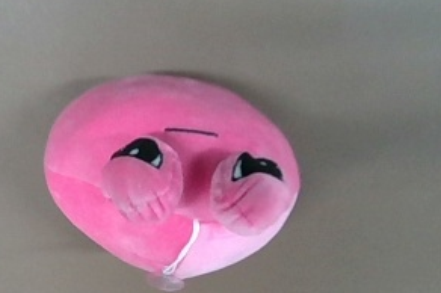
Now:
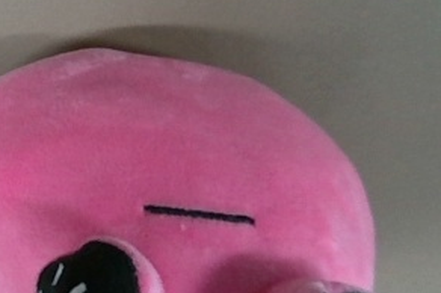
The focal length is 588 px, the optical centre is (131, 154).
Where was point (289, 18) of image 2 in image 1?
[248, 65]
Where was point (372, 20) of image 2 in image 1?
[297, 65]
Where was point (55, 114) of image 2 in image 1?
[118, 94]
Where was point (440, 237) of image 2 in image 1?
[367, 211]
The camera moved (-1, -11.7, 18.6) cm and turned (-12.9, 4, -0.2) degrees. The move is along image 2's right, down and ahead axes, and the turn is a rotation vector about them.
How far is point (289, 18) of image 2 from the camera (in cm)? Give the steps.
Match in image 1: (248, 65)
Lens distortion: small
Without the rotation = (248, 65) rotated by (12.9, -4, 0.2) degrees = (212, -75)
Shift in y = -75 - 18 = -93 px
Pixels from centre = -75 - 154 = -229 px
Depth = (focal length × move down - pixels from centre × move ahead) / shift = (588 × (-11.7) - (-229) × 18.6) / (-93) = (-6879.6 - (-4259.4)) / (-93) = -2620.2 / (-93) = 28.2 cm
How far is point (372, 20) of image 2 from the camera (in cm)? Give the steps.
Match in image 1: (297, 65)
Lens distortion: small
Without the rotation = (297, 65) rotated by (12.9, -4, 0.2) degrees = (263, -74)
Shift in x = 263 - 372 = -109 px
Pixels from centre = 263 - 131 = 132 px
Depth = (focal length × move right - pixels from centre × move ahead) / shift = (588 × (-1) - 132 × 18.6) / (-109) = (-588 - 2455.2) / (-109) = -3043.2 / (-109) = 27.9 cm
